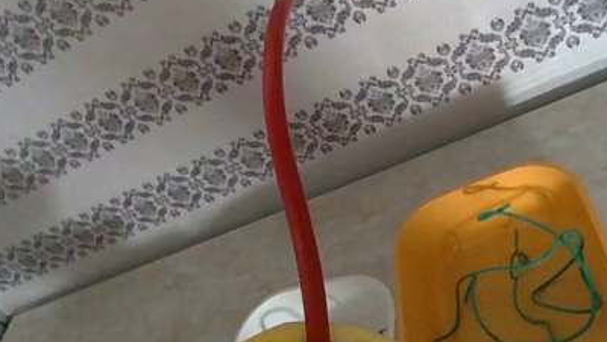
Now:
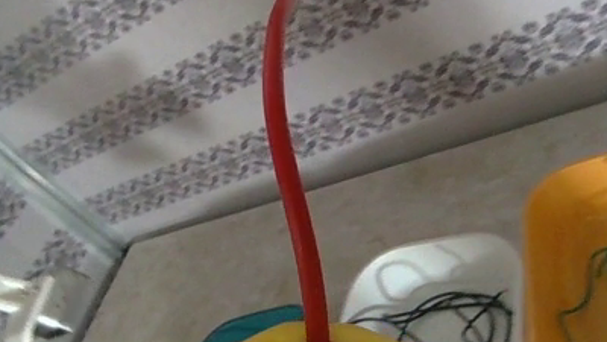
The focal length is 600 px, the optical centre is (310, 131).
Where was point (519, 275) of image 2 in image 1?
[392, 311]
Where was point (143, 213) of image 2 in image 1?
[24, 282]
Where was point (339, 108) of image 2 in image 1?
[220, 159]
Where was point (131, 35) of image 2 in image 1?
[0, 97]
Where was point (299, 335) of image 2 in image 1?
on the gripper
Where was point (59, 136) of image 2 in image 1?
out of view
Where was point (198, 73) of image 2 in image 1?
[74, 132]
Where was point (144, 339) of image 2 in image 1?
out of view
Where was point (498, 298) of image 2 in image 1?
hidden
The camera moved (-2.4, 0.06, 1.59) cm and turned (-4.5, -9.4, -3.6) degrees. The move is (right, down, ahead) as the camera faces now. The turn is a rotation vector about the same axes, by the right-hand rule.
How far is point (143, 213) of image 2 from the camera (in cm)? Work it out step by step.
Same point in image 1: (24, 282)
Lens distortion: small
Without the rotation = (24, 282) rotated by (4.5, 9.4, 3.6) degrees = (134, 211)
Shift in x = 134 - 143 = -9 px, too small to triangulate
Estimated depth ≈ 98.8 cm
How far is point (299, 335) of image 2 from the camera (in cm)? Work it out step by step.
Same point in image 1: it moves with the camera, so can't triangulate
Estimated depth ≈ 8.5 cm
